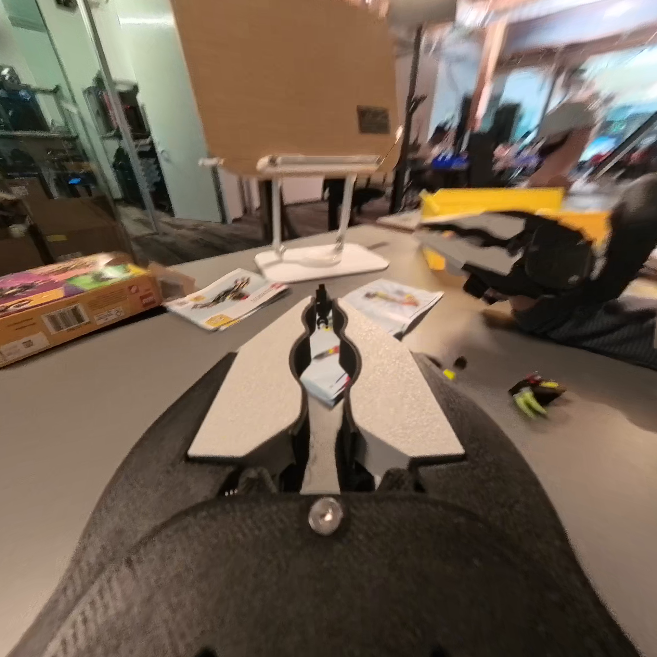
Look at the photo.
Is the white stand at pixel (x=322, y=261) set back farther from the camera than pixel (x=154, y=419)? (Y/N)
Y.
I want to know how far the lego box at pixel (x=71, y=306) is from the camera. Measure in centimetres. Roughly is fine. Leave out the unit.
28
How long would a straight line from the white stand at pixel (x=322, y=261) to the lego box at pixel (x=71, y=306) be, in centimetres? Roughly is fine. Leave out the unit.
35
Work out how far pixel (x=204, y=395) is from pixel (x=154, y=419). Measure in centimetres. Roughly is fine. Leave out the unit.
17
Judge whether pixel (x=183, y=100) lies more than 600 centimeters away from the camera. (Y/N)
N.
Check: the grey table at pixel (x=106, y=409) nearer than 10 centimeters to camera? (Y/N)
N.
